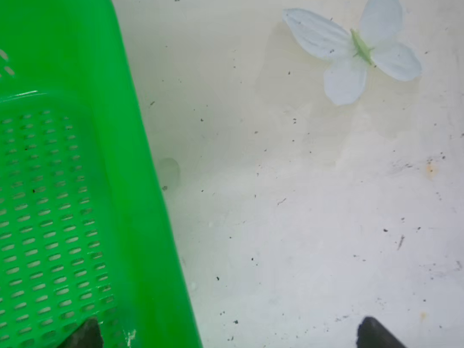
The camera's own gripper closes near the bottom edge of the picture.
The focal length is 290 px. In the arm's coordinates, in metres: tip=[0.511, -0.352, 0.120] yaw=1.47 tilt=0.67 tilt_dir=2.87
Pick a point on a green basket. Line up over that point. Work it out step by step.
Green basket: pixel (0, 228)
Spot straight below the gripper: (209, 285)
Error right in the picture: about -0.128 m
Error up in the picture: about 0.035 m
Picture right, in the arm's axes = (cos(yaw), sin(yaw)) = (cos(1.47), sin(1.47)) = (0.101, 0.995)
Picture up, in the arm's axes = (-sin(yaw), cos(yaw)) = (-0.995, 0.101)
Move = error right * picture right + error up * picture up = -0.128 * (0.101, 0.995) + 0.035 * (-0.995, 0.101) = (-0.048, -0.124) m
Goal = tip + move = (0.511, -0.352) + (-0.048, -0.124) = (0.463, -0.476) m
Length of the move = sqrt((-0.048)^2 + (-0.124)^2) = 0.133 m
Lined up before the move (within 0.02 m)? 0.133 >= 0.02, so no
